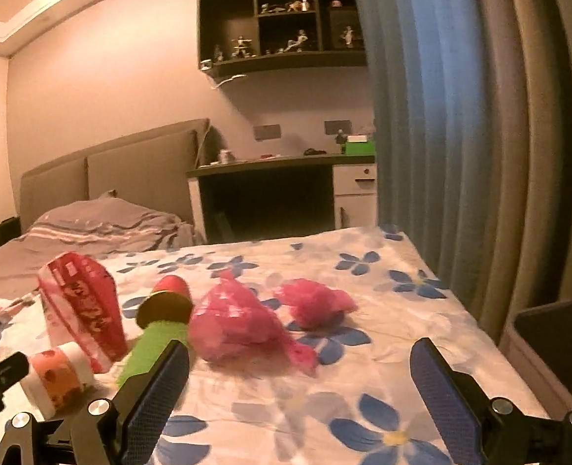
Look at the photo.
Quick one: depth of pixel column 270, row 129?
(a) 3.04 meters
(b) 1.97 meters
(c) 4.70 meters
b
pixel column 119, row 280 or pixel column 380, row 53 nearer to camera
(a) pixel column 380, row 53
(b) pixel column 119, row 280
b
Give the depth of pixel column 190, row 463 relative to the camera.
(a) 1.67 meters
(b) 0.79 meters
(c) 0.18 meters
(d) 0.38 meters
c
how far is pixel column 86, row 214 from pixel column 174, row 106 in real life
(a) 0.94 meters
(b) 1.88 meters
a
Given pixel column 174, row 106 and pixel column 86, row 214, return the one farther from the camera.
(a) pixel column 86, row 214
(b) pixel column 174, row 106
b
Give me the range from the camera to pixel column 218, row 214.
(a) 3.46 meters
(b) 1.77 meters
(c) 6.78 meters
b
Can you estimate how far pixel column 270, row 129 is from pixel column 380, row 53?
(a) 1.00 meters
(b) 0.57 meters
a
